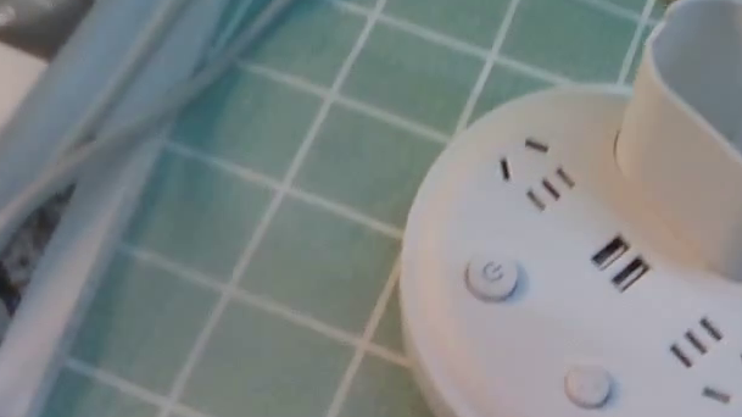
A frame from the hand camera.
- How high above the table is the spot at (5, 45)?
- 3.7 cm
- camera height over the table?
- 35.0 cm
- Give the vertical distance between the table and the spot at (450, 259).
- 3.1 cm
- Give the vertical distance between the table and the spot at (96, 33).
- 3.2 cm
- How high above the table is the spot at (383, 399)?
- 0.0 cm
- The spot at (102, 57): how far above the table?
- 2.6 cm
